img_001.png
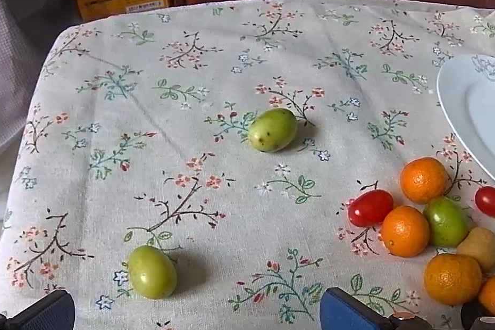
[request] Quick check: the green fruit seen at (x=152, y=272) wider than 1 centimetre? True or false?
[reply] true
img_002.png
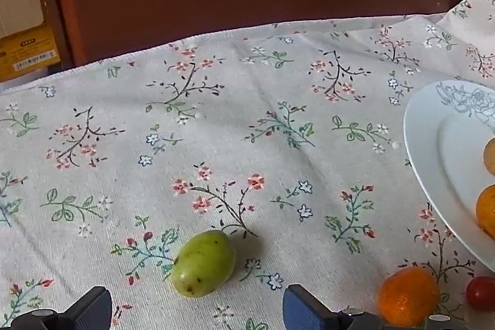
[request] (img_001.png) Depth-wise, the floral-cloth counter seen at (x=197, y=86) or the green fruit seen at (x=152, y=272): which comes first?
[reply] the green fruit
